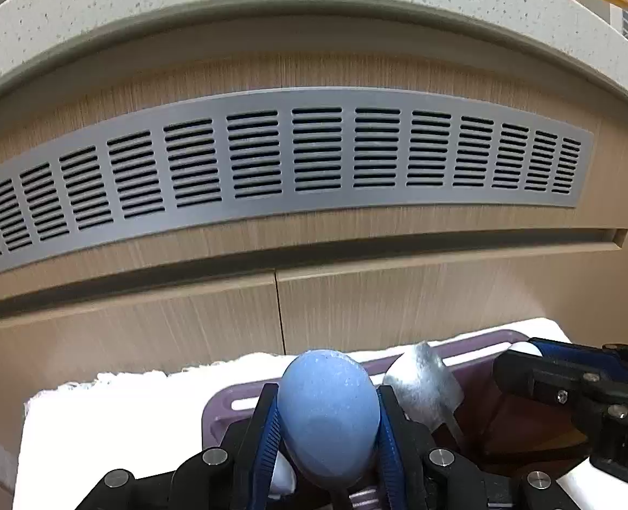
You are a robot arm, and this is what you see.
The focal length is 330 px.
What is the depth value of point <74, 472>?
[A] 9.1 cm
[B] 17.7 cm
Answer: B
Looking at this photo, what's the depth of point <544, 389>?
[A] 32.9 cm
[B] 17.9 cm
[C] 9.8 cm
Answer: C
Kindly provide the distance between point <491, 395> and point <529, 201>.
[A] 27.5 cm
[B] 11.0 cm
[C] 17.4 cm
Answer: C
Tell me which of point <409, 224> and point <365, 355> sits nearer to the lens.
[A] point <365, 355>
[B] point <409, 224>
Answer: B
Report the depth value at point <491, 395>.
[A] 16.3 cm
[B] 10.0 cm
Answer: A
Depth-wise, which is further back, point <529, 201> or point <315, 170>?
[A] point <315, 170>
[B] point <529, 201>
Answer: B
